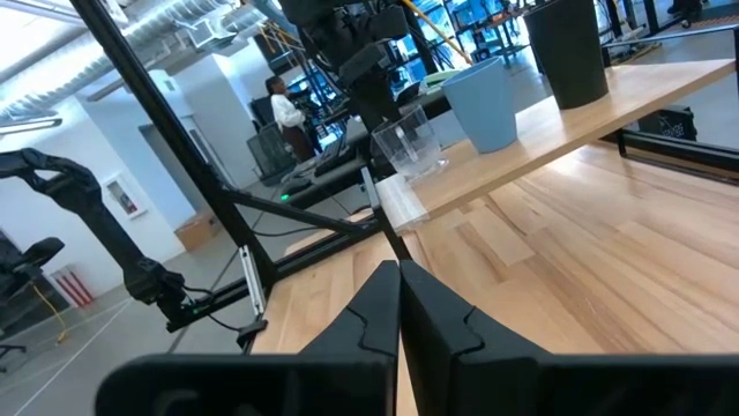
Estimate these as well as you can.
Is the spot at (44, 23) at less than 6 m from the camera?
=> yes
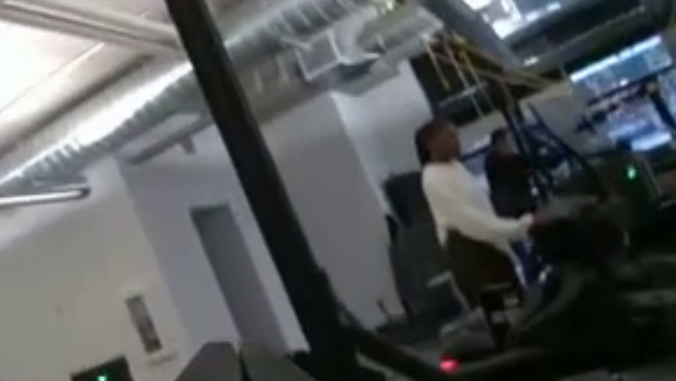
Is the spot at (22, 42) at less than 5.4 m from the camera?
=> yes
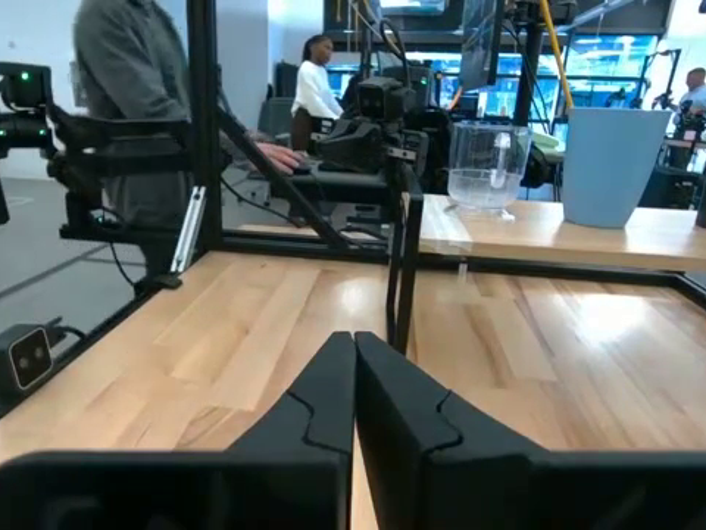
Is the spot at (149, 227) at less than 1 m from the camera?
=> yes
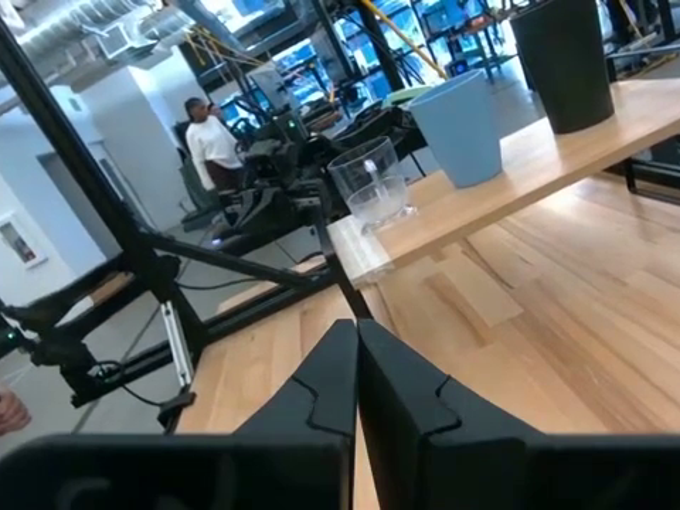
Is the spot at (679, 88) at less than 1.2 m from the camera?
=> yes
